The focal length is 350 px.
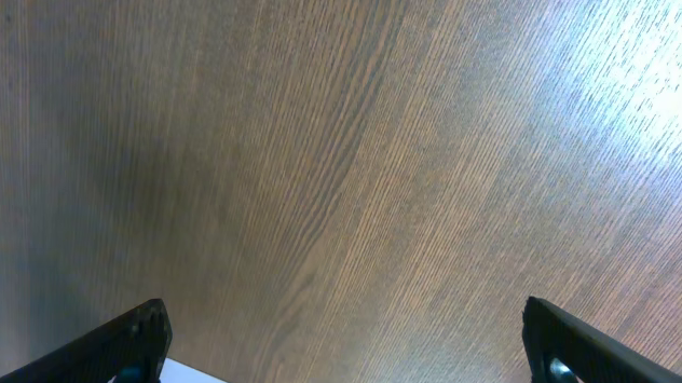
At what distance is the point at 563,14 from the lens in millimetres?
216

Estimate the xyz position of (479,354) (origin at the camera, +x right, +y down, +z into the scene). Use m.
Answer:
(0.117, 0.138, 0.295)

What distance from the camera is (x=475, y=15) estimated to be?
0.733ft

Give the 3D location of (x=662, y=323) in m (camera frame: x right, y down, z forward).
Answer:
(0.241, 0.099, 0.264)

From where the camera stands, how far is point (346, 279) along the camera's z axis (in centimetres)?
29.5

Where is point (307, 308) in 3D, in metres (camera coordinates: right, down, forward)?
(-0.030, 0.103, 0.309)

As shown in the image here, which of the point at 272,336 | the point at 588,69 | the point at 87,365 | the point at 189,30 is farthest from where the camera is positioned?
the point at 272,336

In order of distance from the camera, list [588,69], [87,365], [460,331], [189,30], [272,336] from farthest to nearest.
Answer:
1. [272,336]
2. [460,331]
3. [189,30]
4. [588,69]
5. [87,365]

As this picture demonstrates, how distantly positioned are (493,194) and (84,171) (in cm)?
34.2

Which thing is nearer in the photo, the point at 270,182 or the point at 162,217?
the point at 270,182

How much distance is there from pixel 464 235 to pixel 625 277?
0.12 meters

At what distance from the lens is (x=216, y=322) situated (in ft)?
1.08

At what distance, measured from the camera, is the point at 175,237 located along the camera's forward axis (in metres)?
0.31

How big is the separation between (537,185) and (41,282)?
0.47 m

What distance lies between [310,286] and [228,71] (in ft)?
0.61

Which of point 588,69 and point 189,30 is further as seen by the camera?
point 189,30

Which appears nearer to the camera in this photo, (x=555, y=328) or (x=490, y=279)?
(x=555, y=328)

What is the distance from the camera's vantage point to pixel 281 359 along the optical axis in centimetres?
33.1

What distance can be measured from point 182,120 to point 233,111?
0.04m

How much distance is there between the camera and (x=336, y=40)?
0.791 ft

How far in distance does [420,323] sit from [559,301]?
0.11 metres

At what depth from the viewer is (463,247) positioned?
0.27 meters

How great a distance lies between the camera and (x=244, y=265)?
12.06 inches
